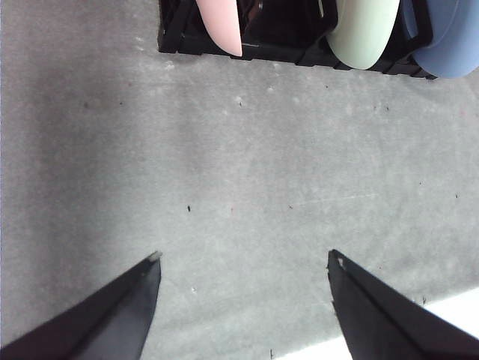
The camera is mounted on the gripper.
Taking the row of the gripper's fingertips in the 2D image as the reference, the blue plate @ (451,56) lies above it.
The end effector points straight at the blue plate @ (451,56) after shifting 0.229 m right and 0.067 m up.
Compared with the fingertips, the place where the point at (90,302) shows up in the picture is lower.
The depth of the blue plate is 0.380 m.
